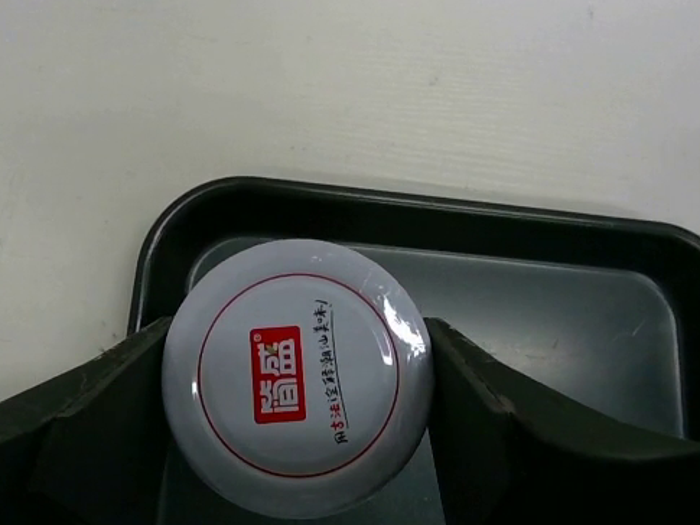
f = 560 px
nearer of the surface at (694, 81) and the surface at (345, 326) = the surface at (345, 326)
white-capped jar position in the image = (296, 374)
the surface at (650, 390) depth estimate = 24.2 centimeters
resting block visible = no
